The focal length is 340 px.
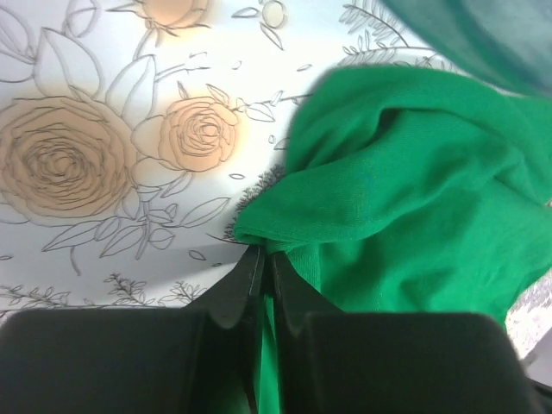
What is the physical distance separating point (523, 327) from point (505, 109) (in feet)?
1.48

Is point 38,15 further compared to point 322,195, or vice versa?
point 322,195

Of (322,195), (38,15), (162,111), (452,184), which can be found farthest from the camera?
(452,184)

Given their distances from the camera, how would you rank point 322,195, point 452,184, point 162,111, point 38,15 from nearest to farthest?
point 38,15 < point 162,111 < point 322,195 < point 452,184

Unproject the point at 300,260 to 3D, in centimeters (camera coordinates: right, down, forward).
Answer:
(1.3, 2.1, 14.2)

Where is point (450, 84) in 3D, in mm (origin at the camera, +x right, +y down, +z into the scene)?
(77, -53, 141)

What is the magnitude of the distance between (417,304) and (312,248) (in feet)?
0.29

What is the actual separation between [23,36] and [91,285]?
0.08 meters

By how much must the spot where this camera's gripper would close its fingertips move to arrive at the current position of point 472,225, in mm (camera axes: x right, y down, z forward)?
(105, -10, 22)

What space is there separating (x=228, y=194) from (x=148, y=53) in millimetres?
55

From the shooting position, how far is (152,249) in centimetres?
12.7

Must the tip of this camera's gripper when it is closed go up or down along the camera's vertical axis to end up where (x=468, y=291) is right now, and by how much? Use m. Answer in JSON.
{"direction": "down", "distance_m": 0.039}

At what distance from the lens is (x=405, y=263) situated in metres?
0.17

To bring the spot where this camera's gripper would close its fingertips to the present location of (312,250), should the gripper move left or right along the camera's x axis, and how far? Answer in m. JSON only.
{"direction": "right", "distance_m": 0.020}

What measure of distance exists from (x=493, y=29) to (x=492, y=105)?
32mm

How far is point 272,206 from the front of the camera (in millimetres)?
131

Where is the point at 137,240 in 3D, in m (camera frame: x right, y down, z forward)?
(-0.048, 0.011, 0.122)

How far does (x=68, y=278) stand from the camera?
0.384 feet

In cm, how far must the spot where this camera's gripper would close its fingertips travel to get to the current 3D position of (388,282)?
6.7

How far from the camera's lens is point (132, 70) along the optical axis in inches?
3.70

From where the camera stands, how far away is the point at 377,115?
129 mm

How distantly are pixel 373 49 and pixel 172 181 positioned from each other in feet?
0.29

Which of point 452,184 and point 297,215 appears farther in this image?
point 452,184

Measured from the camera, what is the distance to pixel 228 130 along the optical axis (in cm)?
11.6

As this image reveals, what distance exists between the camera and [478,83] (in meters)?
0.15

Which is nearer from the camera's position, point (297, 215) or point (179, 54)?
point (179, 54)

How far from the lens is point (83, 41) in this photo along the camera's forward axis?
86 mm
